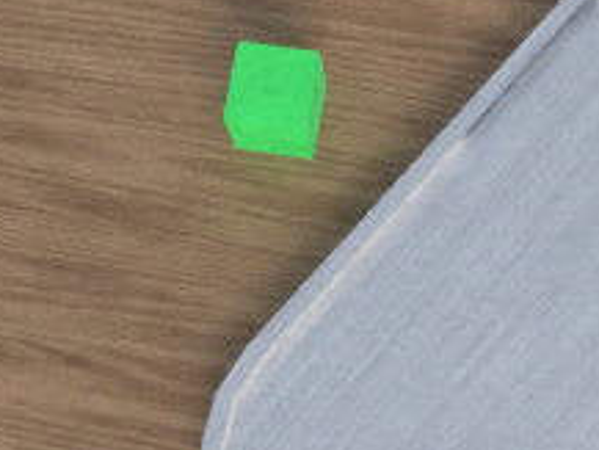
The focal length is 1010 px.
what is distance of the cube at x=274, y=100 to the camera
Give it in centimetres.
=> 38.6cm
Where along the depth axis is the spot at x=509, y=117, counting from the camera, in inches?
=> 15.9in
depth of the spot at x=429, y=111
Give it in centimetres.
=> 41.2cm
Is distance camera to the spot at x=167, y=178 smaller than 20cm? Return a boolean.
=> false
